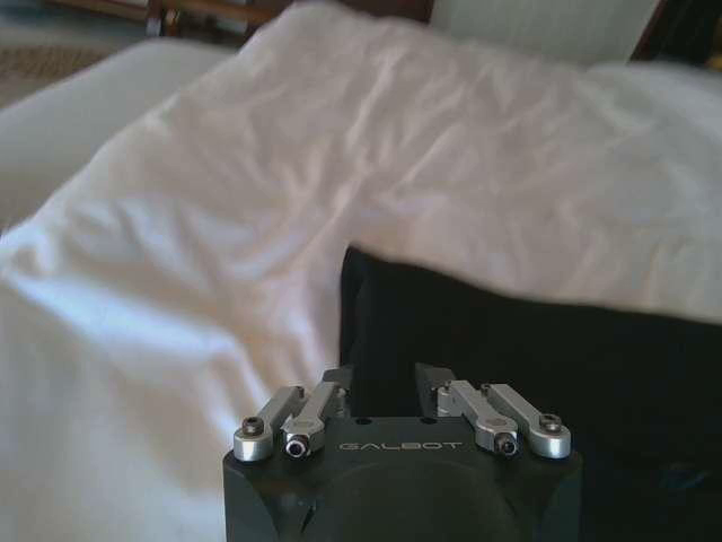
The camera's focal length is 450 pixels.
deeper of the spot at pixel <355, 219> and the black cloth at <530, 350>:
the spot at pixel <355, 219>
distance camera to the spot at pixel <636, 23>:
310 centimetres
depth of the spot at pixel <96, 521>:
22 centimetres
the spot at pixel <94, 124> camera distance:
91 centimetres
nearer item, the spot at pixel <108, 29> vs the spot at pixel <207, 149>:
the spot at pixel <207, 149>
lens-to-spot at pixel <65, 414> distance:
25 centimetres
